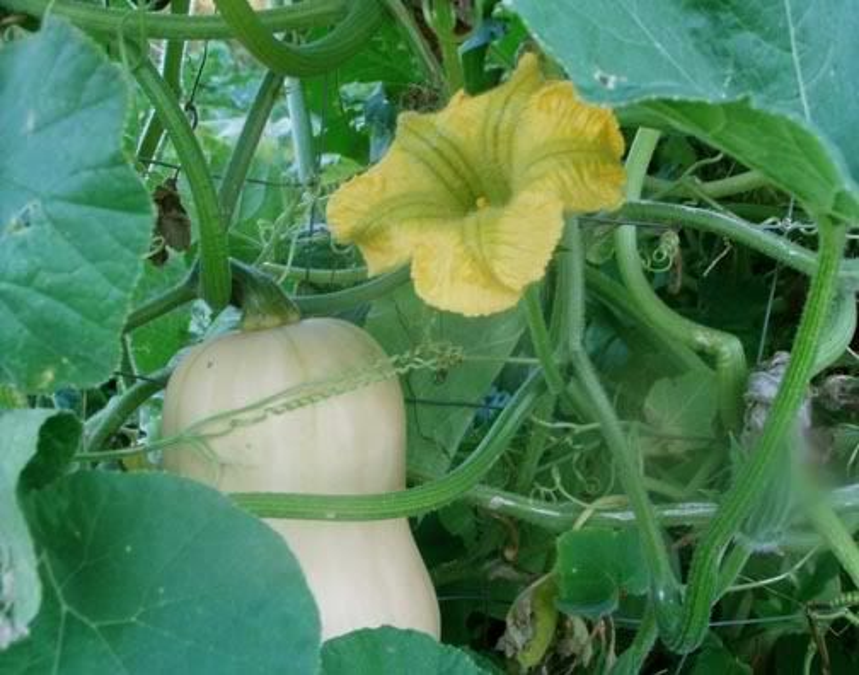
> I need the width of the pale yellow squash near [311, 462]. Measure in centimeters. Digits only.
9.7
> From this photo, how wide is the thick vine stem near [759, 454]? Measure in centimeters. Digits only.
1.1
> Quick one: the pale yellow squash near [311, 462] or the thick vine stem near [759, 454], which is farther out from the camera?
pale yellow squash
